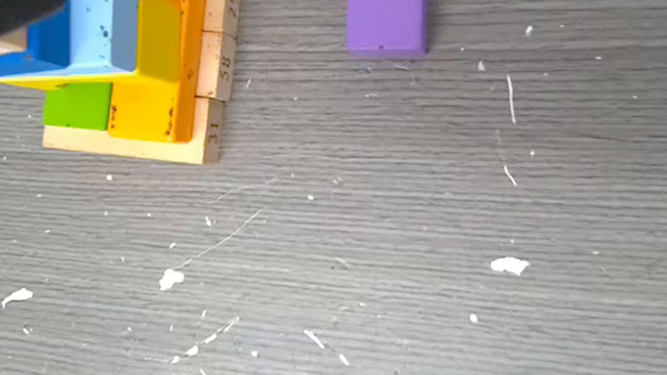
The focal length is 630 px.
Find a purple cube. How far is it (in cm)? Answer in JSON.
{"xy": [386, 9], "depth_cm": 23.4}
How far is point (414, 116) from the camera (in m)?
0.243
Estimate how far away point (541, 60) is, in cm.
23.3
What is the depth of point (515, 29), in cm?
23.7
